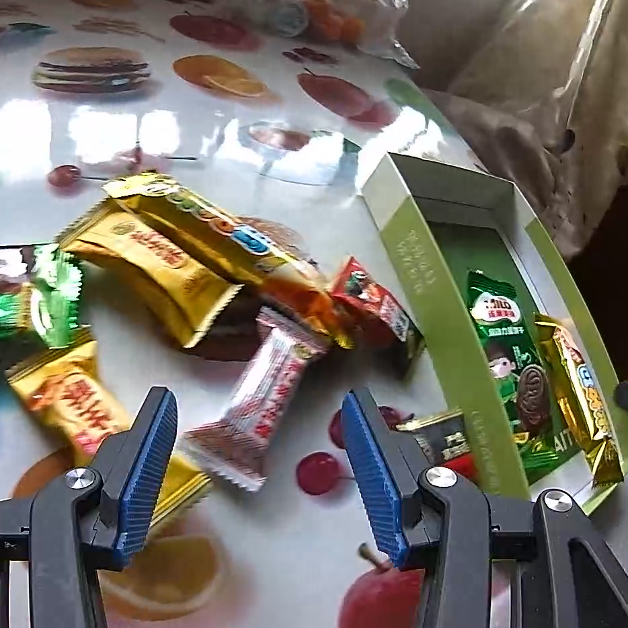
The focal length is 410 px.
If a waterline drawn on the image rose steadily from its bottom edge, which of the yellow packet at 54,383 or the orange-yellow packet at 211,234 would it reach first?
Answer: The yellow packet
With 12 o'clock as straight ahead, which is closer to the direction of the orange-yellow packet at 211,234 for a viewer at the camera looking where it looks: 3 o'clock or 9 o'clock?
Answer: 9 o'clock
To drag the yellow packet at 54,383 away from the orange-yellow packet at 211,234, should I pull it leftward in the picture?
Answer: Yes
